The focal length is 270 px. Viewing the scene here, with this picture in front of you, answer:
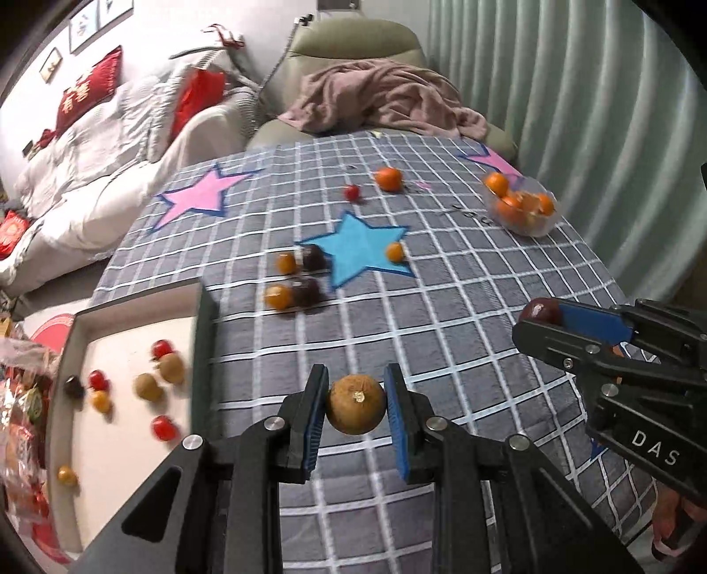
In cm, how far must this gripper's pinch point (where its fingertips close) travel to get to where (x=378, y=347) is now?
8.9

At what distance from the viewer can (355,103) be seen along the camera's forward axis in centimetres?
74.5

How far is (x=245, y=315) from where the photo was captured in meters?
0.238

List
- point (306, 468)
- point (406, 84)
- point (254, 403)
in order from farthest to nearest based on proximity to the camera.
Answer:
1. point (406, 84)
2. point (254, 403)
3. point (306, 468)

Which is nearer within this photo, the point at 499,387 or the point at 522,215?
the point at 499,387

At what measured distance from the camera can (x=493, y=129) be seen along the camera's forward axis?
77.7cm

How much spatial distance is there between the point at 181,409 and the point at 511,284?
33.8 centimetres

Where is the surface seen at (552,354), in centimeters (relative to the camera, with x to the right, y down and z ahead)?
(8.7, 2.3, 9.7)

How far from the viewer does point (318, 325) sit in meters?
0.231

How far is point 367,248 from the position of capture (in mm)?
292

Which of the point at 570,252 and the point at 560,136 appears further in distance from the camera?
the point at 560,136

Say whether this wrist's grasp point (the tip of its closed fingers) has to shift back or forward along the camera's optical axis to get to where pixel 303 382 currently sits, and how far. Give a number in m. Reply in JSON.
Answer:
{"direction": "forward", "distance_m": 0.069}

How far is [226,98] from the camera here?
35.86 inches

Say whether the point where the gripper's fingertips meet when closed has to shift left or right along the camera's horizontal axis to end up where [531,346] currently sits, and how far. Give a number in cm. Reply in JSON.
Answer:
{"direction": "right", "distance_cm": 8.6}

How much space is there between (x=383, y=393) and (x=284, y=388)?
116mm

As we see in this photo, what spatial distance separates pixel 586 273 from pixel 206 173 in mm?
686

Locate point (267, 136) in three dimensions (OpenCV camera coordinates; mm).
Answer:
(-288, -533, 727)

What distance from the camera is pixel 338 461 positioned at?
163 mm

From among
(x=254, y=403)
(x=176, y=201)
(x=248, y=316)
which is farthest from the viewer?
(x=176, y=201)

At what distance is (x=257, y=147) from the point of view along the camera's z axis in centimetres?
70.1

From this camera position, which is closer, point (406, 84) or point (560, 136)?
point (560, 136)

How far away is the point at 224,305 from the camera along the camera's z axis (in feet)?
0.805

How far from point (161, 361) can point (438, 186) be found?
16.62 inches

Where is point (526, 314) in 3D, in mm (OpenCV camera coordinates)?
(89, 6, 123)

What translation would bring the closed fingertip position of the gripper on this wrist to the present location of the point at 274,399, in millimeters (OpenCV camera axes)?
(-61, 39, 59)

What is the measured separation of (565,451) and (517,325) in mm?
146

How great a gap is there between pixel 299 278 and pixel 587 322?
8.79 inches
